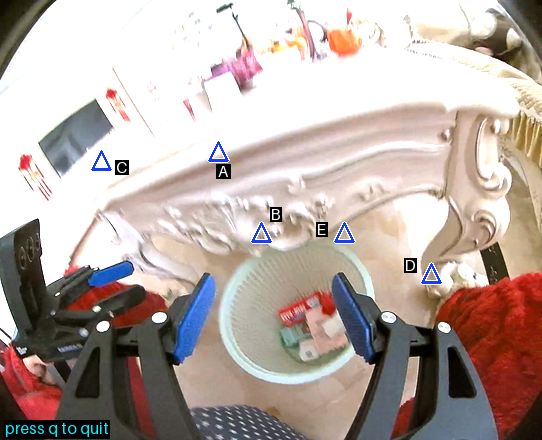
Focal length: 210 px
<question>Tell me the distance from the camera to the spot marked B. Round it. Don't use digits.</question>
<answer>thirty centimetres</answer>
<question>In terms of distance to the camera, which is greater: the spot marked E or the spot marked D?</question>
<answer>the spot marked E</answer>
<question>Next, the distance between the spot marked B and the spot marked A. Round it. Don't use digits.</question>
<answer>fifteen centimetres</answer>
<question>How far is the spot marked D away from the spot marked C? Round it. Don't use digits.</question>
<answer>three hundred forty-six centimetres</answer>
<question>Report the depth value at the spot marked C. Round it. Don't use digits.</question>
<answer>two hundred ten centimetres</answer>
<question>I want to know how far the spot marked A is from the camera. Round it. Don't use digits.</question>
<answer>eighteen centimetres</answer>
